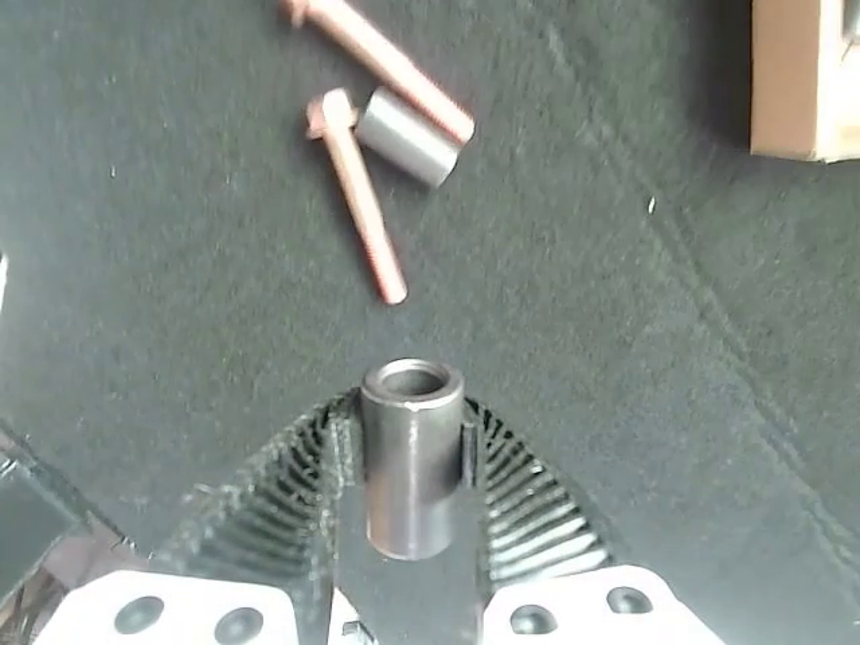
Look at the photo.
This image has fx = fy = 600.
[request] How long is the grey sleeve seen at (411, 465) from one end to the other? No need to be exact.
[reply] Probably 4 cm.
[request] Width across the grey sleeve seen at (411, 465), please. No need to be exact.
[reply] About 2 cm.
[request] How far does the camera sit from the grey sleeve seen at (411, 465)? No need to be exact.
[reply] I'd estimate 12 cm.
